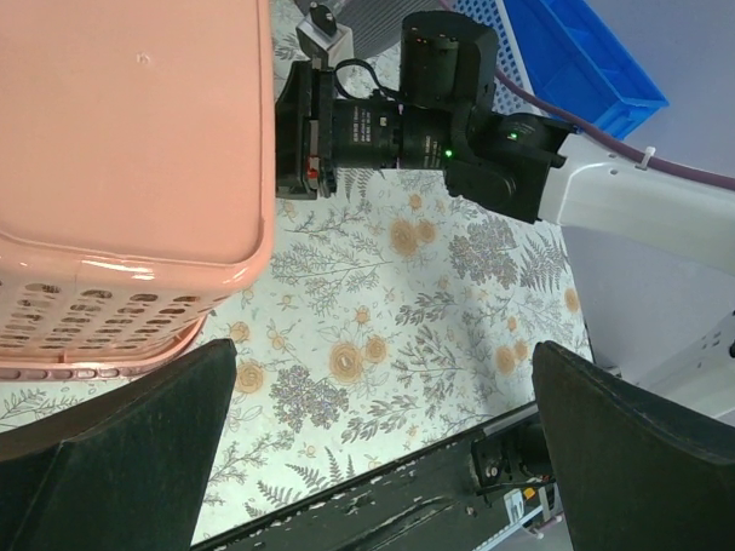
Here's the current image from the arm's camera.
far object the point at <104, 74> vs the point at <4, 356> = The point at <4, 356>
far object the point at <667, 205> vs the point at <210, 412> = The point at <667, 205>
far object the point at <119, 428> vs the point at <662, 57> = The point at <662, 57>
